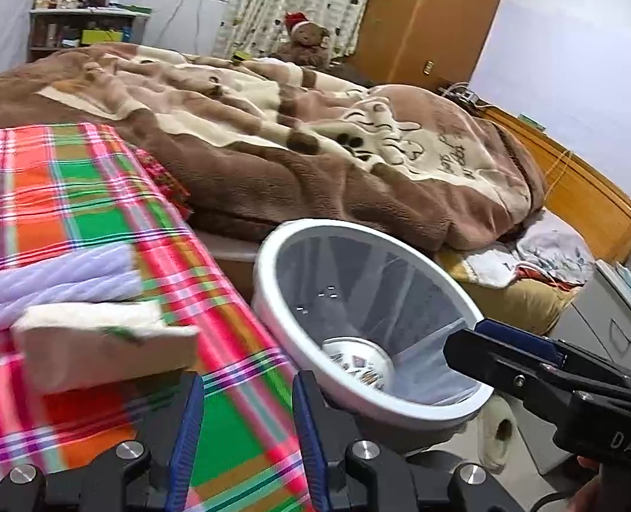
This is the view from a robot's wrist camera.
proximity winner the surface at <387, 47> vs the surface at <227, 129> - the surface at <227, 129>
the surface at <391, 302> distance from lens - 43.3 cm
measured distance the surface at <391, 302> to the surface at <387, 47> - 205.1 cm
